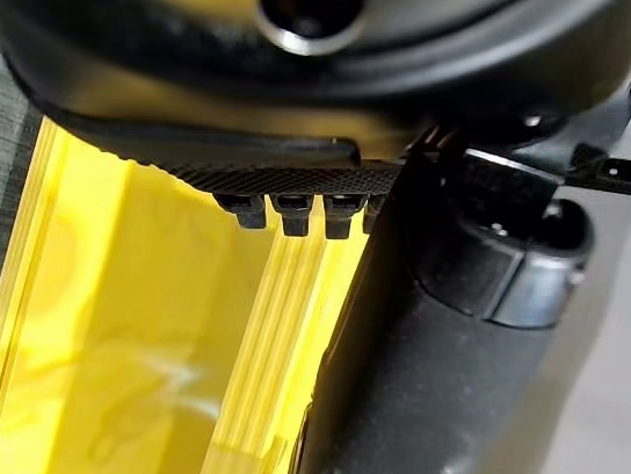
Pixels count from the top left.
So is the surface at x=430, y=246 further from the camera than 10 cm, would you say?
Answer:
No
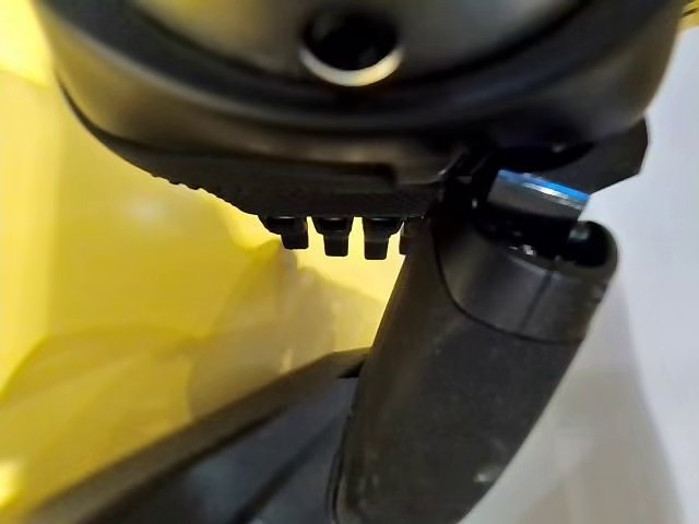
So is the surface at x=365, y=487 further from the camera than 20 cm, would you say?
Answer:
No
